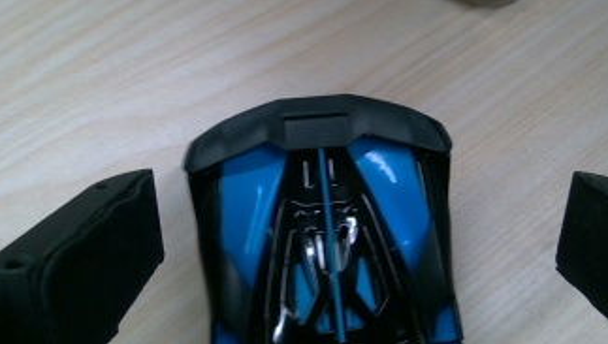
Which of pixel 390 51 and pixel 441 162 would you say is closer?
pixel 441 162

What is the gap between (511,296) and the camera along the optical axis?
0.420ft

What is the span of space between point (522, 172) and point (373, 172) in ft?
0.228

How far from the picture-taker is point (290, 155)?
104 millimetres

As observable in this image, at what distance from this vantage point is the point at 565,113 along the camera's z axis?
14.6cm

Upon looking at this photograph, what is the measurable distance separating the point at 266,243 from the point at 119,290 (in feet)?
0.112

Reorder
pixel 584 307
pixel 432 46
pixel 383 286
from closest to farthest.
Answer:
pixel 383 286
pixel 584 307
pixel 432 46

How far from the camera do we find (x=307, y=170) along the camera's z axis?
10.5cm

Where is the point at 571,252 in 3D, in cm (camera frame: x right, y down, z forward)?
(5.7, 1.7, 8.4)

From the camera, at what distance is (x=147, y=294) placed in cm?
12.7

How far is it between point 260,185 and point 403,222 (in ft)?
0.120

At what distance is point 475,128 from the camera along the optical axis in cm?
14.4

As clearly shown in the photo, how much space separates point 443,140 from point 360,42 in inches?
2.53

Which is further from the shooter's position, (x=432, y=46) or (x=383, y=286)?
(x=432, y=46)

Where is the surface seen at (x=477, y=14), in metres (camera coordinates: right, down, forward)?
(0.069, -0.063, 0.157)

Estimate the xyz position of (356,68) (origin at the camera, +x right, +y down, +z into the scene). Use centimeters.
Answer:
(2.0, -3.8, 15.0)

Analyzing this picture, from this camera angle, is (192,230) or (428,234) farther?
(192,230)

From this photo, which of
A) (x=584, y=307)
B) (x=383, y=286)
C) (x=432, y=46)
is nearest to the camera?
(x=383, y=286)

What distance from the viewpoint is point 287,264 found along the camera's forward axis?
10.1cm

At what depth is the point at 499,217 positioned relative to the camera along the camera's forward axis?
135mm

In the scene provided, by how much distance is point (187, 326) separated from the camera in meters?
0.125

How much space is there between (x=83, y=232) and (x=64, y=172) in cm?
8.1

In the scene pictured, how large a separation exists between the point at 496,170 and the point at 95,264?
12.4cm
